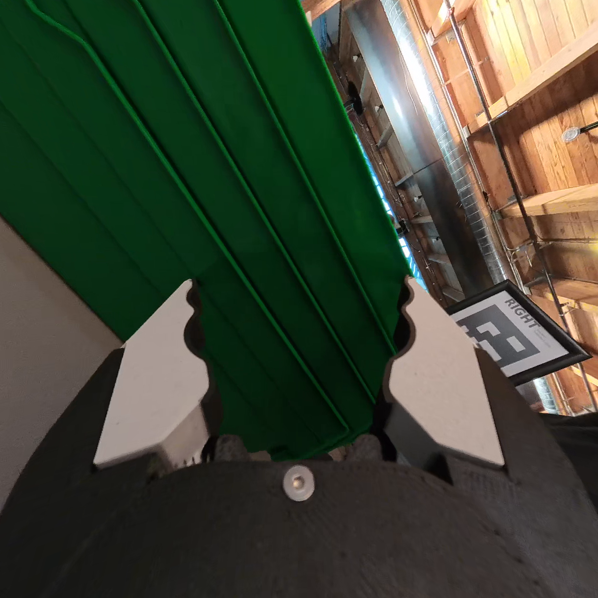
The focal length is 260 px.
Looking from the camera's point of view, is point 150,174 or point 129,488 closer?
point 129,488

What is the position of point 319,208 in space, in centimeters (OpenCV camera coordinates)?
(1.0, -4.5, 12.9)

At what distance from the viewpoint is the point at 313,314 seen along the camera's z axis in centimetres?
15.0

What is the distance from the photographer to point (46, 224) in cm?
14.2

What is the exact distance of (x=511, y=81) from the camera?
10.034 feet

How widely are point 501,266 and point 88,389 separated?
473.0 centimetres

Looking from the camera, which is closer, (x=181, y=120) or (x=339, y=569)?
(x=339, y=569)

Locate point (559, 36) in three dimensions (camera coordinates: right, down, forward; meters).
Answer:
(2.378, -2.408, 2.402)

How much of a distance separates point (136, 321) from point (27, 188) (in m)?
0.085

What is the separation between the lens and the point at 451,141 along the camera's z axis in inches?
134.51

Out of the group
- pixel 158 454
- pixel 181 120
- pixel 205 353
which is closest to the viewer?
pixel 158 454

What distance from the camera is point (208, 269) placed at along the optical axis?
0.143 meters

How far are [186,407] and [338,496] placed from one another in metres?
0.041

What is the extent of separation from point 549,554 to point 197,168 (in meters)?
0.160

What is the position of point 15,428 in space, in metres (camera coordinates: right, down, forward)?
(-0.120, 0.055, 0.111)

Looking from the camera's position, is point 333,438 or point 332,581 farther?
point 333,438

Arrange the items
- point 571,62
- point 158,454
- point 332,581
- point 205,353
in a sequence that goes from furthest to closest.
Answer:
1. point 571,62
2. point 205,353
3. point 158,454
4. point 332,581

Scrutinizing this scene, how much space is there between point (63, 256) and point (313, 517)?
7.19 inches

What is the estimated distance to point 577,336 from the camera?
397.9 cm

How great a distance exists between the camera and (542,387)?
4052mm

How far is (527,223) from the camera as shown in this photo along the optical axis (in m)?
3.030

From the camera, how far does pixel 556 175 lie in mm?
3091

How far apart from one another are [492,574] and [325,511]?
0.025m
